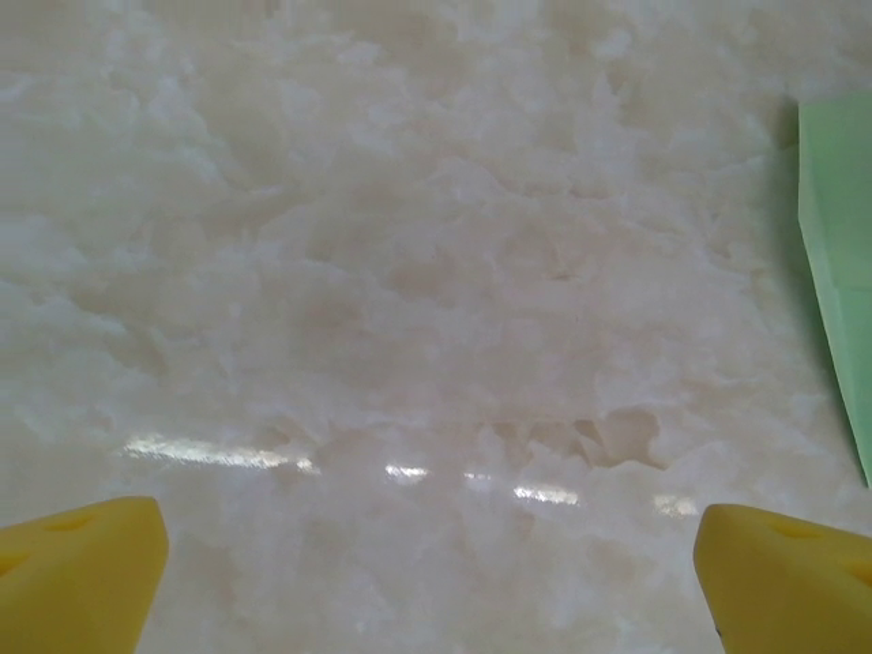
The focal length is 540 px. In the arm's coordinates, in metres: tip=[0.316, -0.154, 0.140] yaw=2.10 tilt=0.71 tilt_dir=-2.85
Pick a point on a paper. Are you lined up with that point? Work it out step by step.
Paper: at (837, 126)
Spot straight below the gripper: (367, 487)
Error right in the image ≈ 0.247 m
Error up in the image ≈ 0.188 m
Image right, in the arm's axes = (cos(yaw), sin(yaw)) = (cos(2.10), sin(2.10)) = (-0.505, 0.863)
Image up, in the arm's axes = (-sin(yaw), cos(yaw)) = (-0.863, -0.505)
Move = error right · image right + error up · image up = 0.247 · (-0.505, 0.863) + 0.188 · (-0.863, -0.505) = (-0.287, 0.118) m
Goal = tip + move = (0.316, -0.154) + (-0.287, 0.118) = (0.029, -0.036) m
Distance to move = √((-0.287)² + 0.118²) = 0.310 m
Lined up (within 0.02 m)? 0.310 ≥ 0.02, so no
